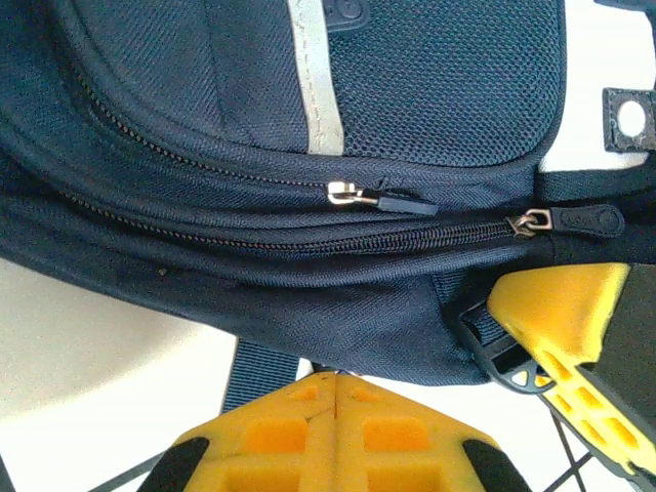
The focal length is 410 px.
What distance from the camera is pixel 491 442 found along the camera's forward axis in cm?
6.4

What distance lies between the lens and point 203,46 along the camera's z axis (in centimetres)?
10.3

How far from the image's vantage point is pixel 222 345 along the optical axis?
0.468 feet

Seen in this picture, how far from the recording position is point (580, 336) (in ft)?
0.366

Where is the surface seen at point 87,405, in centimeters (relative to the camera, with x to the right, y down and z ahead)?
(-7.5, 4.9, 12.6)

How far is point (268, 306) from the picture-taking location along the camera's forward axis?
12.5 cm

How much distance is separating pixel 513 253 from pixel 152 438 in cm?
13.5

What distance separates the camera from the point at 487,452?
61 mm

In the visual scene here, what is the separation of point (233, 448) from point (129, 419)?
0.087 meters

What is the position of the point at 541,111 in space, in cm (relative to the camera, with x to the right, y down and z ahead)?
(6.7, -4.3, 12.5)

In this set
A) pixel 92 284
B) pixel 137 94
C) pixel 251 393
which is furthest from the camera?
pixel 251 393

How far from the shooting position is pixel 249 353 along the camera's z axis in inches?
5.60

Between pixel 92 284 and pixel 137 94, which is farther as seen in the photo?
pixel 92 284

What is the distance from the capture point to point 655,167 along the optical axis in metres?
0.160

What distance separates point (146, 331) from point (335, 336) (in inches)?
2.49

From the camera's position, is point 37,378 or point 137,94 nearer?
point 137,94

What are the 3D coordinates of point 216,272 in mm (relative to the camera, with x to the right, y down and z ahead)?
(-33, 7, 122)

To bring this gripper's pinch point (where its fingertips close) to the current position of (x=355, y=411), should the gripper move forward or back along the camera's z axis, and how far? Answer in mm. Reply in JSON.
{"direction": "back", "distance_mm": 20}

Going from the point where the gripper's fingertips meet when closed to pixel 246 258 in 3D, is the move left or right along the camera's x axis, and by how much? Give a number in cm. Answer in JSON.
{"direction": "left", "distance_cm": 2.6}

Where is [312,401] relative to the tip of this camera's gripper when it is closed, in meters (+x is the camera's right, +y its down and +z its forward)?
(-0.004, -0.005, -0.015)

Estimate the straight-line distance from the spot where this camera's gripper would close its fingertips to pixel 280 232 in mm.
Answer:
50

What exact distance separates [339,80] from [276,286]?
0.206ft

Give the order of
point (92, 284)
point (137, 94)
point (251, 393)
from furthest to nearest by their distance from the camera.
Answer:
point (251, 393), point (92, 284), point (137, 94)

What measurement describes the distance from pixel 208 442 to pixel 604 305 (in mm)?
109

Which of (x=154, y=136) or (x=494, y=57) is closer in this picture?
(x=154, y=136)

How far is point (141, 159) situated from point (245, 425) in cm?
7.4

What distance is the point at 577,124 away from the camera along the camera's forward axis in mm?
148
